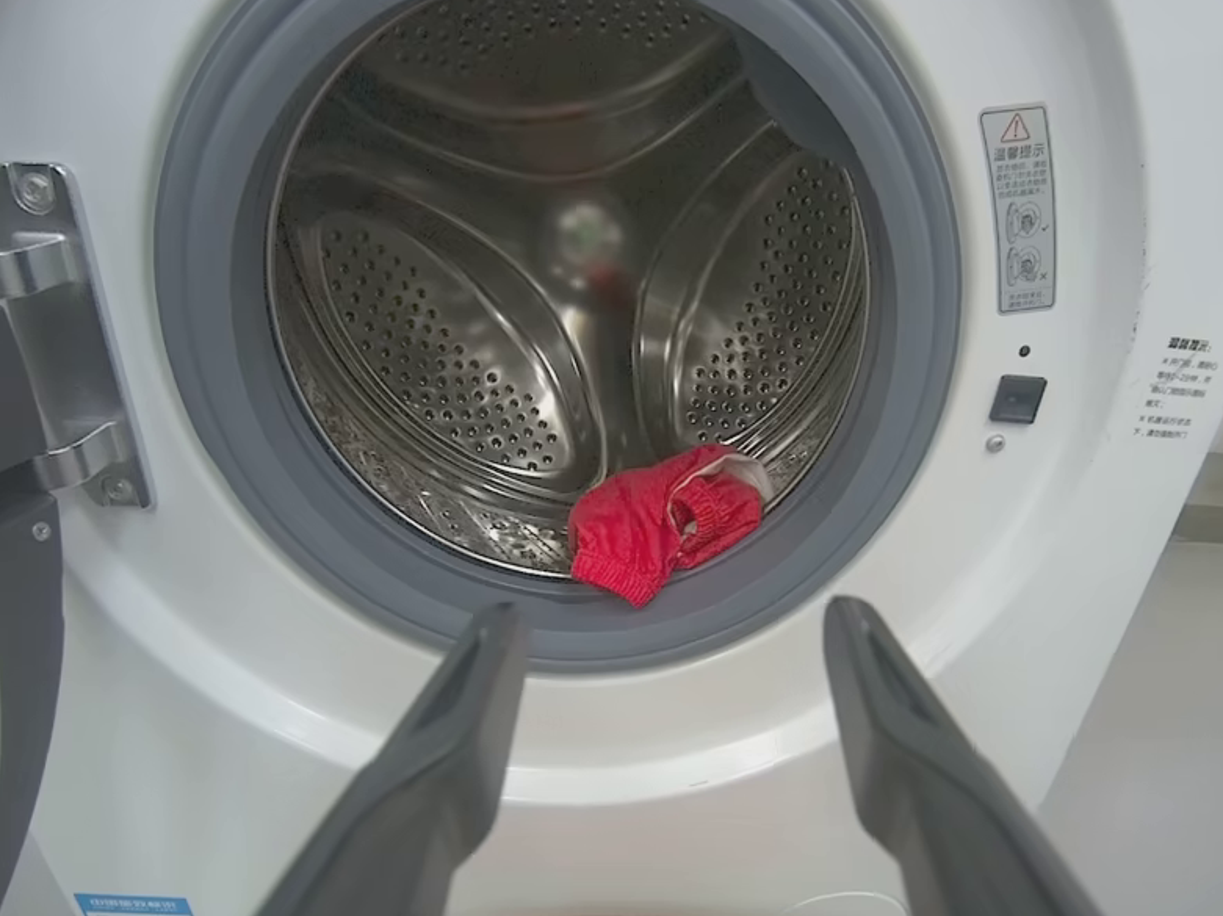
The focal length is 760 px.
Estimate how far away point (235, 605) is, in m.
0.359
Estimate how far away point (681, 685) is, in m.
0.406
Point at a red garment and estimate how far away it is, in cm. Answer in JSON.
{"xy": [669, 512], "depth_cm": 41.1}
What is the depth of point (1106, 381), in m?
0.329
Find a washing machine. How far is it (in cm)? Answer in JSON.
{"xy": [224, 262], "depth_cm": 28.5}
